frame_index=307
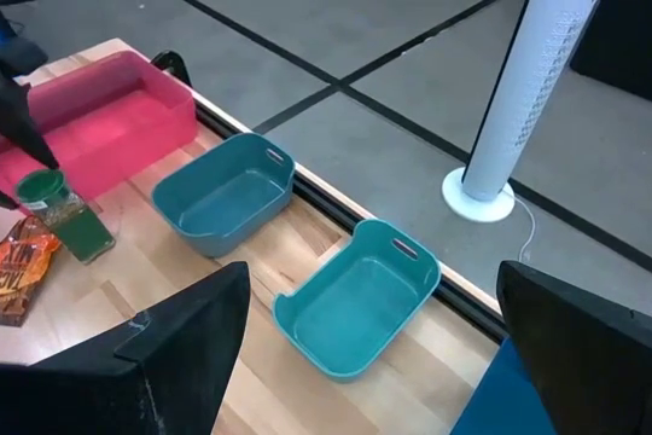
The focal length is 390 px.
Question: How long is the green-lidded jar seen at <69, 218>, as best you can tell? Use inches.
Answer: about 4.3 inches

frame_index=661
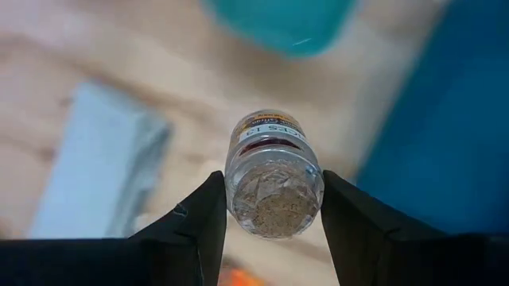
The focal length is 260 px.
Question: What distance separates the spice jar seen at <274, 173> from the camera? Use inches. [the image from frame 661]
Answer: about 3.6 inches

